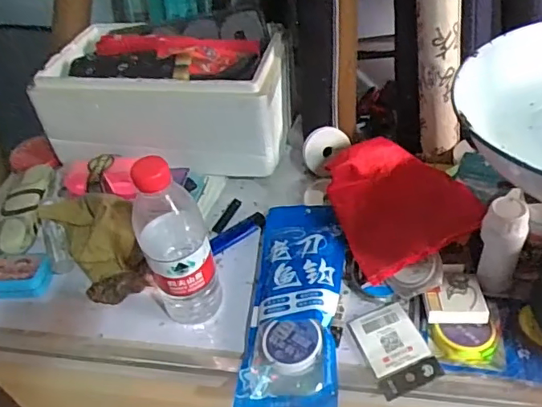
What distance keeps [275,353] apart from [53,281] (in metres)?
0.290

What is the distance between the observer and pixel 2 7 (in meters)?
1.177

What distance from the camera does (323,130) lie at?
0.686 m

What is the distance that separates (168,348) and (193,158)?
266 mm

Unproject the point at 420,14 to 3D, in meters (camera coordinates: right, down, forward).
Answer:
(0.177, -0.224, 0.610)

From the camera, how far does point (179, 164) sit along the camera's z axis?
0.722 metres

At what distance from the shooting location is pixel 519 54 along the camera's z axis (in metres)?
0.454

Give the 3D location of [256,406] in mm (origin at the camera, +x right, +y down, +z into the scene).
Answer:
(-13, 190, 487)

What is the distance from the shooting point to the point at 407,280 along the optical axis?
53.6 centimetres

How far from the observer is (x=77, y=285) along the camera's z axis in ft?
2.043

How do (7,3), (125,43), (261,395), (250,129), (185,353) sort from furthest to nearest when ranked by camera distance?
(7,3), (125,43), (250,129), (185,353), (261,395)

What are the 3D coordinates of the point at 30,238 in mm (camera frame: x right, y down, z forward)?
(-307, 45, 672)

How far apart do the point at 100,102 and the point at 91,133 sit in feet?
0.237

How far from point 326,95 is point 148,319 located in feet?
1.178

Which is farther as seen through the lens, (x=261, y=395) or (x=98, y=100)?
(x=98, y=100)

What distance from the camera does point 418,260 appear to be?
0.538 m

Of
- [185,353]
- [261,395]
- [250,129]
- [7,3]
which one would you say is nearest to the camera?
[261,395]

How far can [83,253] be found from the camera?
2.084 feet

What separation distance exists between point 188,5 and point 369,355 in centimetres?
66.2

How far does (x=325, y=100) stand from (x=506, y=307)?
0.338 m

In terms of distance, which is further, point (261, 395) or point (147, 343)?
point (147, 343)

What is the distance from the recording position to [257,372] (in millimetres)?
506

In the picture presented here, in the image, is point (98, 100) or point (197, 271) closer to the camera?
point (197, 271)
